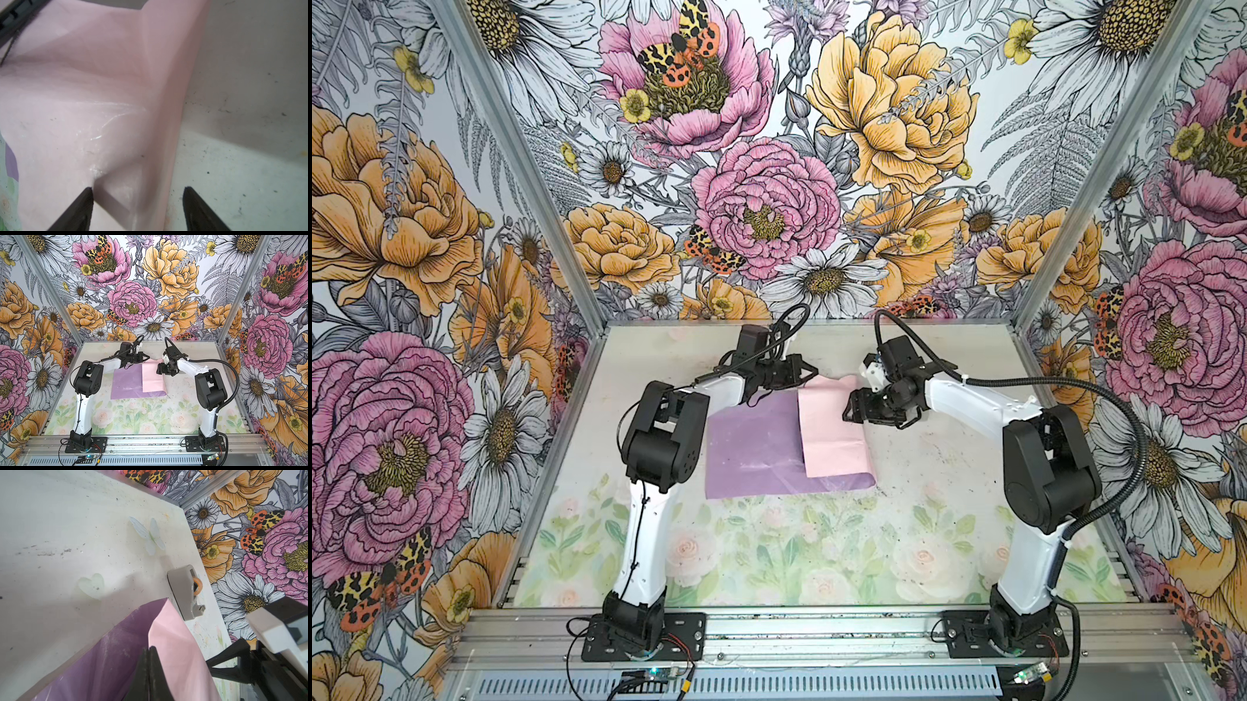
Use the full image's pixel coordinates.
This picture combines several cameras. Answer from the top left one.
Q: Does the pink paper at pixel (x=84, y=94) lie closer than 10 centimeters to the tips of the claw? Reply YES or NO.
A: YES
